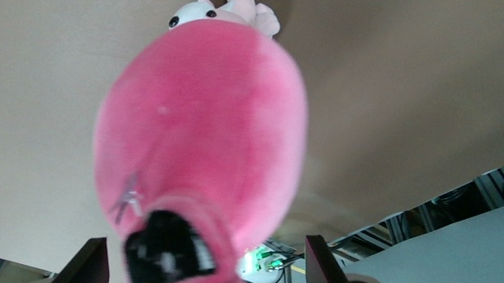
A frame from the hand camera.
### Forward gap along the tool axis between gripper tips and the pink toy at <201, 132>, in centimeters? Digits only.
2.6

